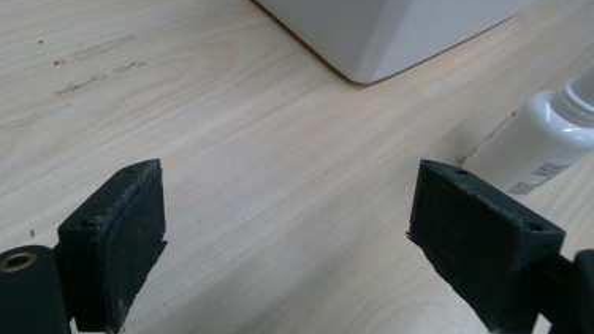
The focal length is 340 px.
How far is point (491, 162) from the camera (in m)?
0.160
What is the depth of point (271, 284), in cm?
13.8
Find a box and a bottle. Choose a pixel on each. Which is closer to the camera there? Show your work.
Box: at (388, 15), depth: about 16.4 cm
Bottle: at (537, 146), depth: about 13.9 cm
Compare the depths: 13.9 < 16.4
Closer to the camera: bottle
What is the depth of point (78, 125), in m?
0.174
